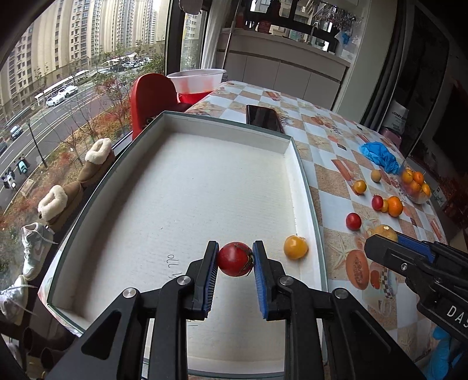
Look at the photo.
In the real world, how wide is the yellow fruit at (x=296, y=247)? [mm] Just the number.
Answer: 23
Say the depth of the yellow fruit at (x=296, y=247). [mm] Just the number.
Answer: 153
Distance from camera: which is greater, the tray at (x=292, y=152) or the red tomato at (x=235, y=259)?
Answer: tray
